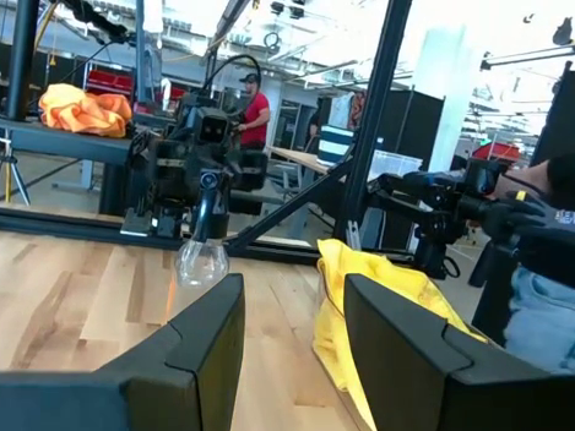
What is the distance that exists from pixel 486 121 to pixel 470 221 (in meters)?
4.606

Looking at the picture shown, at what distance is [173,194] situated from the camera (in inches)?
28.46

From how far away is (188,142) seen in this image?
58.6 cm

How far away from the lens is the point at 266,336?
0.518 m

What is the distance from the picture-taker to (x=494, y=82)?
4825 mm

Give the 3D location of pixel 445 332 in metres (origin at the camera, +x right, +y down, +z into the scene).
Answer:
(0.028, 0.021, 0.073)

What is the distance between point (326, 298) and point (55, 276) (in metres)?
0.382

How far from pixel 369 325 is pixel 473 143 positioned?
531.5cm

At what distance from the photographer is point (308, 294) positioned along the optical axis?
0.687 m

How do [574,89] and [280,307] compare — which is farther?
[574,89]

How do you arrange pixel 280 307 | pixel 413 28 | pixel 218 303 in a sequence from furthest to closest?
pixel 413 28 > pixel 280 307 > pixel 218 303

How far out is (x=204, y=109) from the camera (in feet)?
1.955

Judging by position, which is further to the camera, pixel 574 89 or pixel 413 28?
pixel 413 28

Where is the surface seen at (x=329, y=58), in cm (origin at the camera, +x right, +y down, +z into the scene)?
(52.3, -201.4, 514.9)

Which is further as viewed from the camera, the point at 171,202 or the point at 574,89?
the point at 574,89

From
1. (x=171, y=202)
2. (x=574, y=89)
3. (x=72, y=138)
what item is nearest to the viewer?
(x=171, y=202)

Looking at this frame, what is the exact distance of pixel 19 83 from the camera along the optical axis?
0.976 m

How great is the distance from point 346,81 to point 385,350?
17.764ft

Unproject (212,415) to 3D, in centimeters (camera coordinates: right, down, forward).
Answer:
(-1.3, 3.4, 6.7)

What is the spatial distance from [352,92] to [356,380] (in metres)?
5.134

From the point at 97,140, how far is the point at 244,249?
531 millimetres

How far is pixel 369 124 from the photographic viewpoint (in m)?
0.803

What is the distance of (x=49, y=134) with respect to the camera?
968 mm
